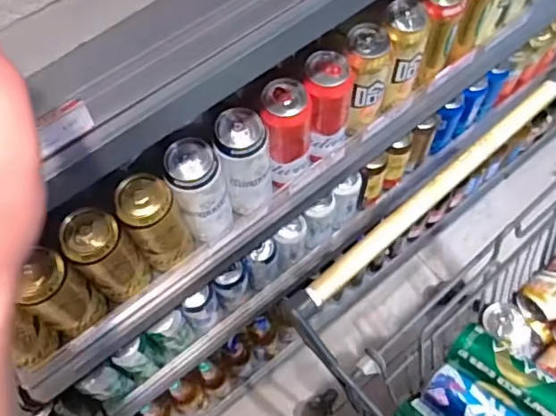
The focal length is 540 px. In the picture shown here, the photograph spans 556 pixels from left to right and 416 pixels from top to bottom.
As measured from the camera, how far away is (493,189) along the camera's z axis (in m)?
1.717

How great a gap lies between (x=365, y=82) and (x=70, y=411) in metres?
0.719

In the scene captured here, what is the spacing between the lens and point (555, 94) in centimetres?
73.6

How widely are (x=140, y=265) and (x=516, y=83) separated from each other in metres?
0.944

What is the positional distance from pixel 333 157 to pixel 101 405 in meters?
0.610

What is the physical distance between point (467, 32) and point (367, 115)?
0.196 metres

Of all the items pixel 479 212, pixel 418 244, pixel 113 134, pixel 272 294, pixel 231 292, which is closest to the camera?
pixel 113 134

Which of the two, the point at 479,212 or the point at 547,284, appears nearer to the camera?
the point at 547,284

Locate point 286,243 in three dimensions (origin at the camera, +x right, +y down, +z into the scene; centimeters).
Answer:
(1.5, 6.3, 96.8)

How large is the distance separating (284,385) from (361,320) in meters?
0.288

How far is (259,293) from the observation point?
1.038 metres

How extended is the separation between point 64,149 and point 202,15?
0.156 meters

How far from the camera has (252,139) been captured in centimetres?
62.4

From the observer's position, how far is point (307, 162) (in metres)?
0.741

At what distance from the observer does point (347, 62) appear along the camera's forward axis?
0.659 metres

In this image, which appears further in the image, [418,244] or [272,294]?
[418,244]

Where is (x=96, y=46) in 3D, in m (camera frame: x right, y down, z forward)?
(-0.141, -0.125, 0.423)

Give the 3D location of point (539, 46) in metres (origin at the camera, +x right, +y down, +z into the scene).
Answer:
(0.554, -0.342, 1.153)

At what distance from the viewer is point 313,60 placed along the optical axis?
0.653 metres

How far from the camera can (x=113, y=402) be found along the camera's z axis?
969mm

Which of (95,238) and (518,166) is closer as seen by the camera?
(95,238)

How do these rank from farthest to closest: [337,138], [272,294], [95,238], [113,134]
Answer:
1. [272,294]
2. [337,138]
3. [95,238]
4. [113,134]

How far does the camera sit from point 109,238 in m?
0.565
